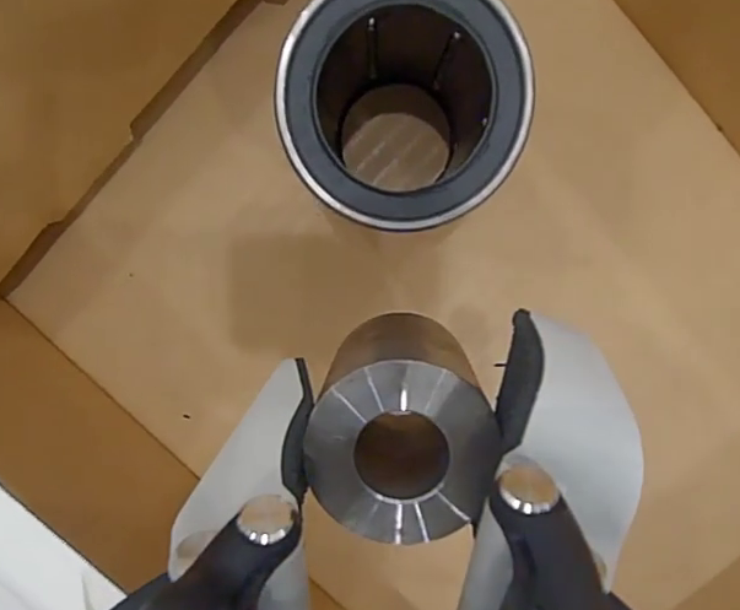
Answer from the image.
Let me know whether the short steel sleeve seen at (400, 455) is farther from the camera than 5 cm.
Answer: yep
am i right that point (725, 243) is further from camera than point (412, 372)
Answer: yep
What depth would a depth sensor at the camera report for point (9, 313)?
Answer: roughly 19.0 cm
